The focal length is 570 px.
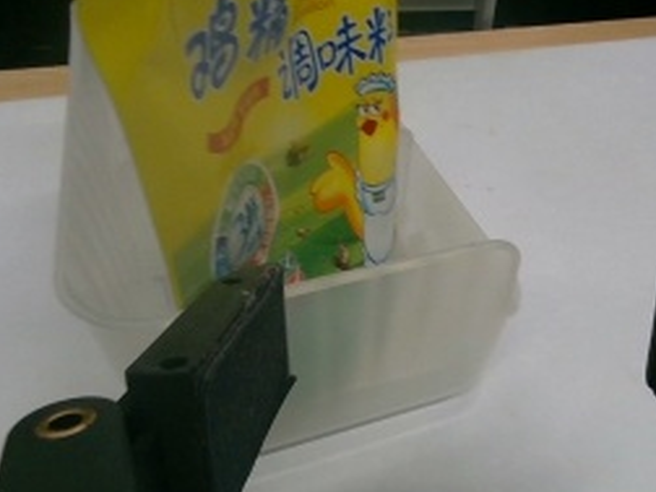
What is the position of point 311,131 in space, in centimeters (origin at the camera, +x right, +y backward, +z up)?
(-0.5, -19.9, 3.9)

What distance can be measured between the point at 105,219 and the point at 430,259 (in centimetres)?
14.1

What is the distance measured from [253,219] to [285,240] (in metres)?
0.021

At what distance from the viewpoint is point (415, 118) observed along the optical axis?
404 millimetres

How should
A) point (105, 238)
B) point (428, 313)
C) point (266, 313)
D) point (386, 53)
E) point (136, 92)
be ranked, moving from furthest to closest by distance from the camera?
1. point (105, 238)
2. point (386, 53)
3. point (428, 313)
4. point (136, 92)
5. point (266, 313)

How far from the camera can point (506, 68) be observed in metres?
0.470

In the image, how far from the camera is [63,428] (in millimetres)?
71

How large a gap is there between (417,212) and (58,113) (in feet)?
0.860

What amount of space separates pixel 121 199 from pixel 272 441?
0.412ft

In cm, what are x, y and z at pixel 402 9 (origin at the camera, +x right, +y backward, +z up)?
(23.6, -178.3, 74.1)

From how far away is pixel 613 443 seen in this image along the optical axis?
0.686 feet

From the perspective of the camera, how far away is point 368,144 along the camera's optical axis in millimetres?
215

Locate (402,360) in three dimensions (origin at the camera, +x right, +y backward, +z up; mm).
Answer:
(26, -192, -40)

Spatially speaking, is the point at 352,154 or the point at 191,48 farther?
the point at 352,154

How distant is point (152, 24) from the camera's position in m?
0.130

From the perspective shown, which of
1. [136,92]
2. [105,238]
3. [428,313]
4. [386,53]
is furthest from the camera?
[105,238]

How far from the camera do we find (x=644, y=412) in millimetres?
219

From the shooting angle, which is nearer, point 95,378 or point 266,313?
point 266,313

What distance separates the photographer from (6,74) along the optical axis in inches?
19.24

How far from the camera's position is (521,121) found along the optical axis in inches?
15.84

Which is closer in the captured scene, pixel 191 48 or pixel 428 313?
pixel 191 48

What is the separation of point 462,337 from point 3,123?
0.336 metres

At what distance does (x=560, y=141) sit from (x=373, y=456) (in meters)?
0.273
